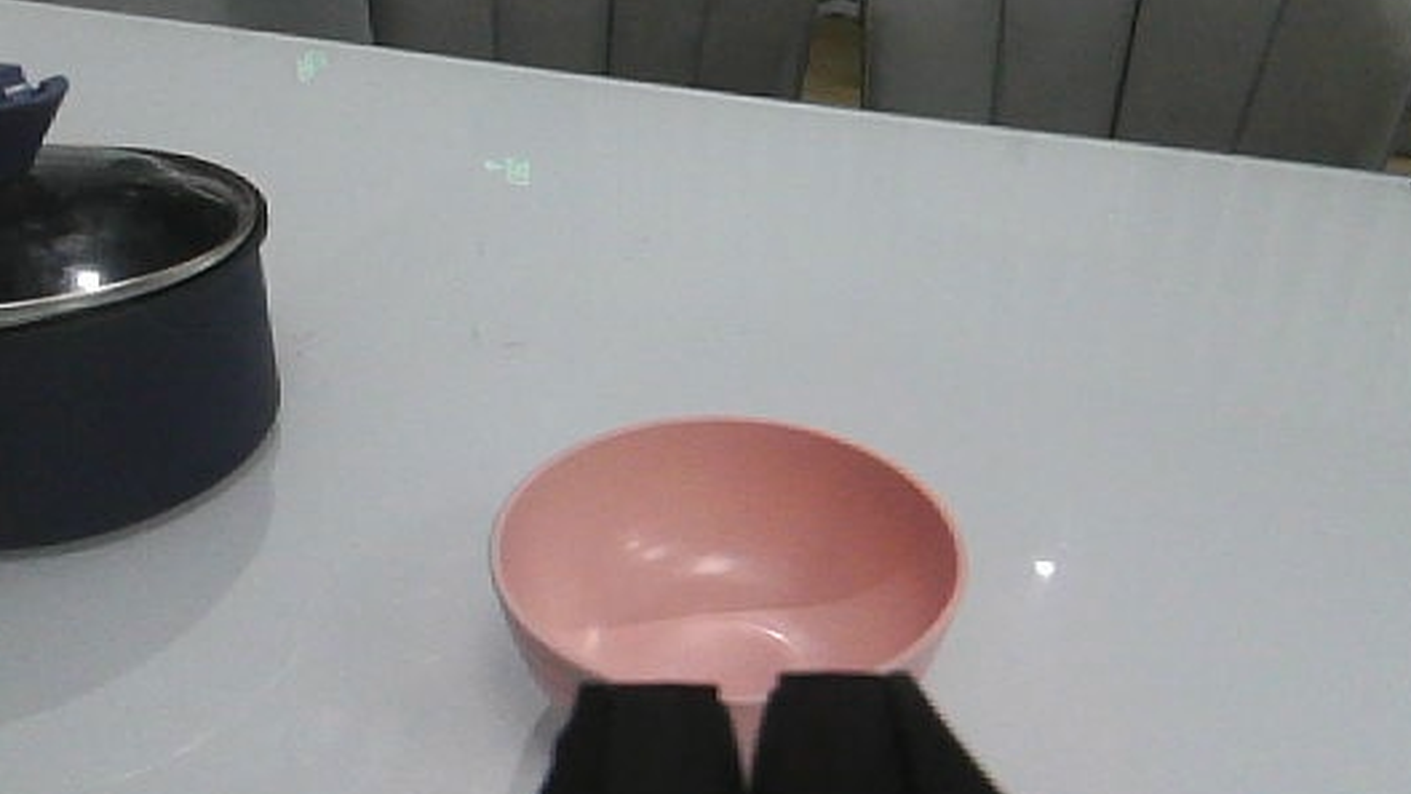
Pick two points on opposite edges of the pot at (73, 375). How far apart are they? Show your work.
Actual size ≈ 14.4 cm
Edge pixels: (73, 148), (73, 538)
Size in pixels = 538 - 148 = 390 px
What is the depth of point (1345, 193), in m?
0.817
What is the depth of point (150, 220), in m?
0.454
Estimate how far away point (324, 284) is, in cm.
63.9
